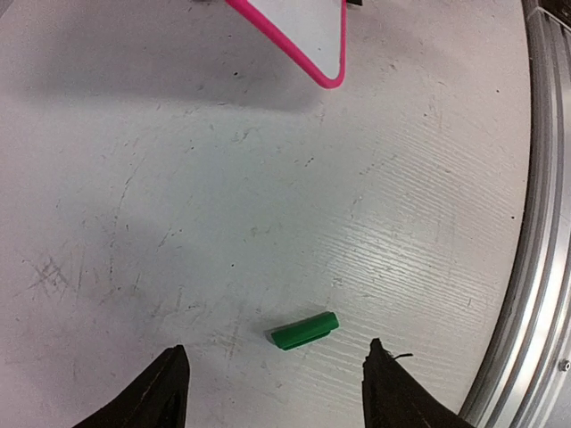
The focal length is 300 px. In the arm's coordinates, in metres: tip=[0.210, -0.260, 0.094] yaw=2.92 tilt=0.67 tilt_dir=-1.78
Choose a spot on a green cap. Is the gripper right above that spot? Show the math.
Green cap: pixel (303, 331)
Where the gripper would land: (280, 322)
Gap right in the image ~ 0.015 m
Gap up in the image ~ -0.004 m
Image right, in the arm's axes = (cos(yaw), sin(yaw)) = (cos(2.92), sin(2.92)) = (-0.976, 0.220)
Image up, in the arm's axes = (-sin(yaw), cos(yaw)) = (-0.220, -0.976)
Move = gap right * image right + gap up * image up = 0.015 * (-0.976, 0.220) + (-0.004) * (-0.220, -0.976) = (-0.014, 0.007) m
New position = tip + move = (0.210, -0.260) + (-0.014, 0.007) = (0.196, -0.253) m
Distance to move = sqrt((-0.014)**2 + 0.007**2) = 0.016 m
Lined up (within 0.02 m)? 0.016 < 0.02, so yes
